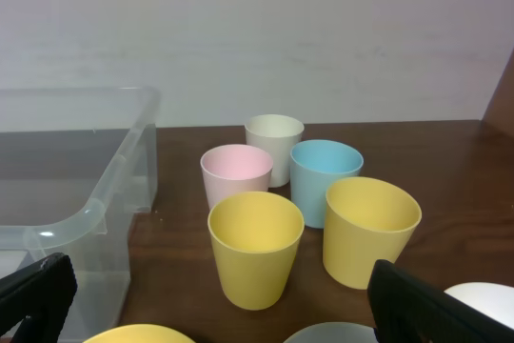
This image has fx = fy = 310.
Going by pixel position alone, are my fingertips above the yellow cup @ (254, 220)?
no

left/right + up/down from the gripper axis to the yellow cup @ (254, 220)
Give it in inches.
1.3 right and 3.5 down

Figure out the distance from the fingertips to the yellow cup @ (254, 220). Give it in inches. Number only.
7.5

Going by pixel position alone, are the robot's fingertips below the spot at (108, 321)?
no

